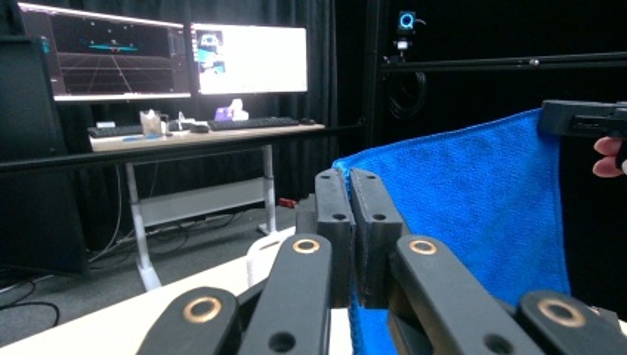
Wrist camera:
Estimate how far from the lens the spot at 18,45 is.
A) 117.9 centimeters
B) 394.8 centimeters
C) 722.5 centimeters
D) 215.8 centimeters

A) 117.9 centimeters

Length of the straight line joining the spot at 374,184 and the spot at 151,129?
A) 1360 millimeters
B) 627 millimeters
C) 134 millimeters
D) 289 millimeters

A) 1360 millimeters

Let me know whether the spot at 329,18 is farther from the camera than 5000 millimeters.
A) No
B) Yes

A) No

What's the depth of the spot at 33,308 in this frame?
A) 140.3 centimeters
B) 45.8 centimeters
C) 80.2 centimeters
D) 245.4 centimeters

A) 140.3 centimeters

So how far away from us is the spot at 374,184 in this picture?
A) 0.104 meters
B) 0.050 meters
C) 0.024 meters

A) 0.104 meters

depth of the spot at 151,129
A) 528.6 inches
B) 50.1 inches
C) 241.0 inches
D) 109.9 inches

B) 50.1 inches

